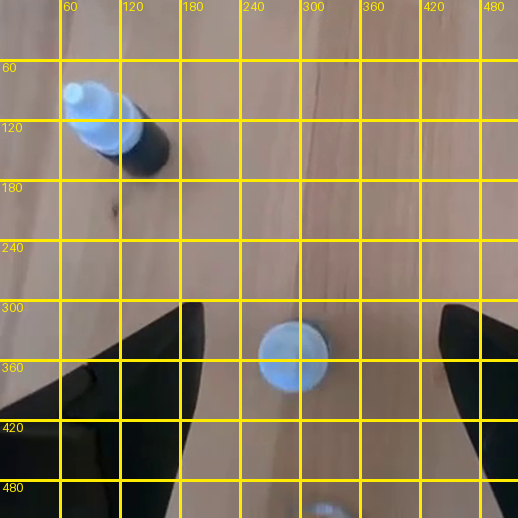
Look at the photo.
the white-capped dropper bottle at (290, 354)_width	1.8 centimeters
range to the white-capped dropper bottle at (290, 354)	11.8 centimeters
